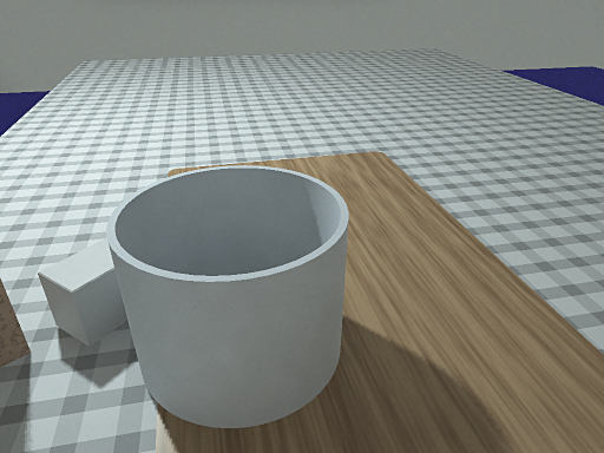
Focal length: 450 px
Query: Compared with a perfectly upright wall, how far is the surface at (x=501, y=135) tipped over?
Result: about 90 degrees
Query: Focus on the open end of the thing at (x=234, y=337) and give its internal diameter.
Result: about 11.7 cm
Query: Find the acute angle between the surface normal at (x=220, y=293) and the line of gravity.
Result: about 90 degrees
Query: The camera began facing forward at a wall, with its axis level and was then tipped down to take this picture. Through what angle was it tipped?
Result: about 30 degrees
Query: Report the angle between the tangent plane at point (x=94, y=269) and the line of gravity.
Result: about 89 degrees
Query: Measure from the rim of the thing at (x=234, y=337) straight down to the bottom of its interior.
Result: about 9.1 cm
